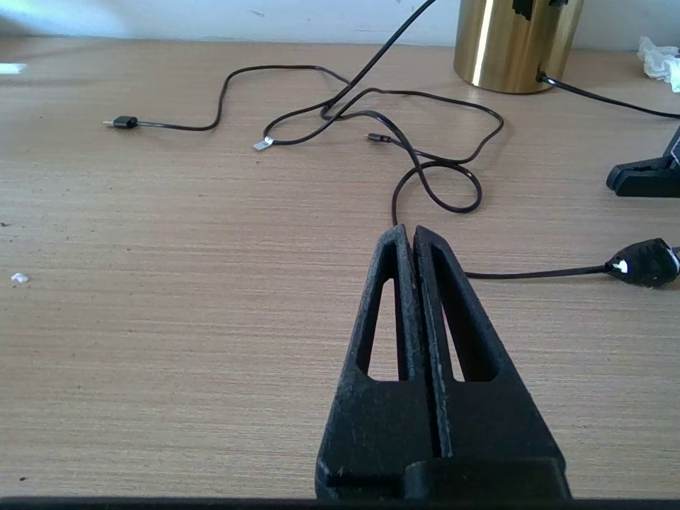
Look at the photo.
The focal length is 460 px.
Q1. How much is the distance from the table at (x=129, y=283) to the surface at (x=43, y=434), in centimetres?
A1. about 10.1cm

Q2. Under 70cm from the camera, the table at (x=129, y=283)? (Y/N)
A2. Y

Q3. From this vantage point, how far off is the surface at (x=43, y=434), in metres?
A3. about 0.246m

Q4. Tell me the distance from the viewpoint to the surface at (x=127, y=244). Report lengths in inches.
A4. about 13.3in

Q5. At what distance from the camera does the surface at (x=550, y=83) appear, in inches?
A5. about 17.6in

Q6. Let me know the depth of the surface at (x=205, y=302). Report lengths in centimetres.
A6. about 30.0cm

